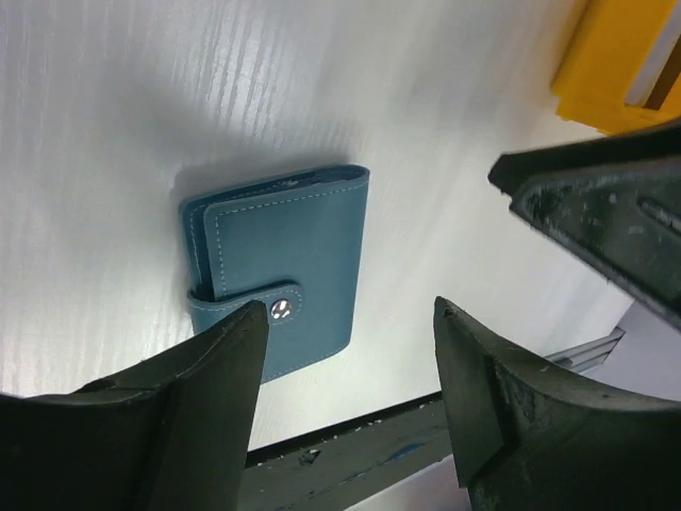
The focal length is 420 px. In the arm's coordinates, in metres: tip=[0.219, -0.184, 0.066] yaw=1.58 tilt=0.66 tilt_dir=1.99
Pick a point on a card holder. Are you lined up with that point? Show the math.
Card holder: at (284, 266)
Spot straight below the gripper: (296, 259)
Error right in the picture ≈ -0.006 m
Error up in the picture ≈ -0.001 m
Picture right, in the arm's axes = (cos(yaw), sin(yaw)) = (cos(1.58), sin(1.58)) = (-0.009, 1.000)
Picture up, in the arm's axes = (-sin(yaw), cos(yaw)) = (-1.000, -0.009)
Move = error right × picture right + error up × picture up = -0.006 × (-0.009, 1.000) + (-0.001) × (-1.000, -0.009) = (0.001, -0.006) m
New position = tip + move = (0.219, -0.184) + (0.001, -0.006) = (0.220, -0.190) m
Distance to move = √(0.001² + (-0.006)²) = 0.006 m
Lined up (within 0.02 m)? 0.006 < 0.02, so yes
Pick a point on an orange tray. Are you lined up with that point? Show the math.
Orange tray: at (617, 64)
Spot straight below the gripper: (296, 259)
Error right in the picture ≈ 0.191 m
Error up in the picture ≈ 0.055 m
Picture right, in the arm's axes = (cos(yaw), sin(yaw)) = (cos(1.58), sin(1.58)) = (-0.009, 1.000)
Picture up, in the arm's axes = (-sin(yaw), cos(yaw)) = (-1.000, -0.009)
Move = error right × picture right + error up × picture up = 0.191 × (-0.009, 1.000) + 0.055 × (-1.000, -0.009) = (-0.057, 0.191) m
New position = tip + move = (0.219, -0.184) + (-0.057, 0.191) = (0.162, 0.007) m
Distance to move = √((-0.057)² + 0.191²) = 0.199 m
Lined up (within 0.02 m)? 0.199 ≥ 0.02, so no
